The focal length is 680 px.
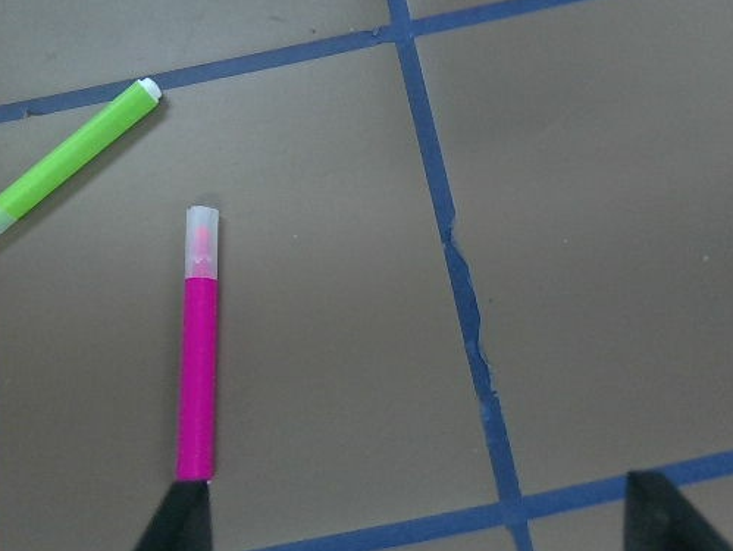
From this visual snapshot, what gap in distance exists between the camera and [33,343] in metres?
0.334

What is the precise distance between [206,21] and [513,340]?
0.757 feet

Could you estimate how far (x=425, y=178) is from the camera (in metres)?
0.337

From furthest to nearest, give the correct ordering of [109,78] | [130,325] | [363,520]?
[109,78]
[130,325]
[363,520]

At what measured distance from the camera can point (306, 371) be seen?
1.060 ft

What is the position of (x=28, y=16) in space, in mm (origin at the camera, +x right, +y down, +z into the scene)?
(-186, -142, 369)

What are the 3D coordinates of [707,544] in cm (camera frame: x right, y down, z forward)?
(5.7, 4.5, 11.6)

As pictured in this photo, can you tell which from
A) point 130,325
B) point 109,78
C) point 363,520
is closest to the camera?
point 363,520

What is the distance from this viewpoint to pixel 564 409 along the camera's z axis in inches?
12.28

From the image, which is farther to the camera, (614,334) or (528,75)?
(528,75)

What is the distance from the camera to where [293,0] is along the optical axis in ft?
1.182

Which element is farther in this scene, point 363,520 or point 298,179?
point 298,179

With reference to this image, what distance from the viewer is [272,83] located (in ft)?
1.154

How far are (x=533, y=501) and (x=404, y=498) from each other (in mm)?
57

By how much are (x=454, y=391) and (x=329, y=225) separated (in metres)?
0.099

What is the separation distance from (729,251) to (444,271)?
0.133 meters

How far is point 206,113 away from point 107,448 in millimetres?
172

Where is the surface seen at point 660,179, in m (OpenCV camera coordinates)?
(0.142, -0.046, 0.329)

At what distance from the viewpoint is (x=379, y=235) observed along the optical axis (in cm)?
33.3

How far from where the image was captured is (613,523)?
0.989 feet

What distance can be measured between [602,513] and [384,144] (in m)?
0.198

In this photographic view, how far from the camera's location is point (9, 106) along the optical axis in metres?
0.359

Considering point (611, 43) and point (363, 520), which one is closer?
point (363, 520)
